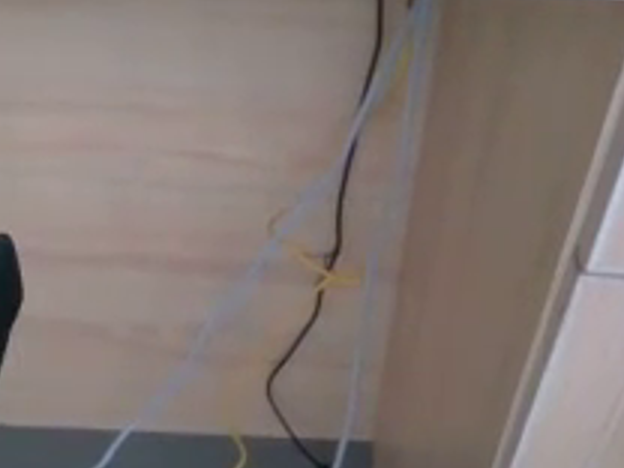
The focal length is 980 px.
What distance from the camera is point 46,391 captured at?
4.132 ft

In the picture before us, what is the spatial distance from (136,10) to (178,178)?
188 mm

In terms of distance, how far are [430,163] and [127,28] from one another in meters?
0.30

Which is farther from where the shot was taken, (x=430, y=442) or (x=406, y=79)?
(x=406, y=79)

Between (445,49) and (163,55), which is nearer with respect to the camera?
(445,49)

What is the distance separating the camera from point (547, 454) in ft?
1.74

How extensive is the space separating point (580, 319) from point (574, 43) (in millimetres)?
124

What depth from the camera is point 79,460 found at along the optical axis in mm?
1247

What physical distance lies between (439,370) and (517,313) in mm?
256

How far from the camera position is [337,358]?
1.19 m

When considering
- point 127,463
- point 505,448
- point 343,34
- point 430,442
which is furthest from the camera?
point 127,463

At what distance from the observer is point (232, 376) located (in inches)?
48.16

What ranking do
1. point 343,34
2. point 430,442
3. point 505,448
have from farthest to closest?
point 343,34, point 430,442, point 505,448

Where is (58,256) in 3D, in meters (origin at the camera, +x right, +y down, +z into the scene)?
(-0.281, 0.028, 1.099)

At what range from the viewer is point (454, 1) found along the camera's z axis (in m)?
0.76

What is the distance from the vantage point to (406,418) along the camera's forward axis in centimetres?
92.5

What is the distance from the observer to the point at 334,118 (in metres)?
0.96

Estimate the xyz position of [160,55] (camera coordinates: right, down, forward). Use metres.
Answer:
(-0.140, -0.161, 0.924)

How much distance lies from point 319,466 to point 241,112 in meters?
0.51

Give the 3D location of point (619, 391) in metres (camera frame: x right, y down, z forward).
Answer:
(0.155, 0.081, 0.492)

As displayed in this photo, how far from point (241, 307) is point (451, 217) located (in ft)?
1.53

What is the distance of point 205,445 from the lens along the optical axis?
4.148 feet
